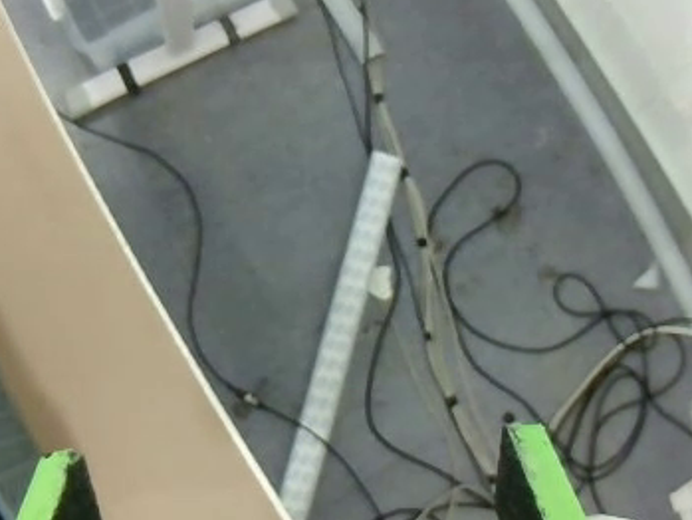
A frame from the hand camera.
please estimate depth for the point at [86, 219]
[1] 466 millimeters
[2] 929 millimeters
[1] 466 millimeters
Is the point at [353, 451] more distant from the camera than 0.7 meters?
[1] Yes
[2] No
[1] Yes
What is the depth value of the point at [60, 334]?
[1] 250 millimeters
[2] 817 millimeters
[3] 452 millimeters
[3] 452 millimeters
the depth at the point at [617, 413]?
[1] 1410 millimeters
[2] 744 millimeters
[1] 1410 millimeters
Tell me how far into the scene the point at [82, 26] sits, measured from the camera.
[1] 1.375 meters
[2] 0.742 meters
[1] 1.375 meters
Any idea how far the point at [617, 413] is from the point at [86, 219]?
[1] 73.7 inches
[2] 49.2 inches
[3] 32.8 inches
[2] 49.2 inches
